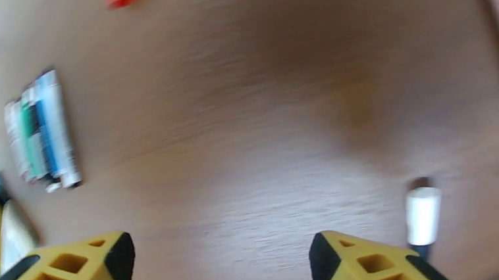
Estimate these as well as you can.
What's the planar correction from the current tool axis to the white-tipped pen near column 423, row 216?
Right 0.104 m / down 0.021 m
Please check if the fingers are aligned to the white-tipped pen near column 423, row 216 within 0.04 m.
No
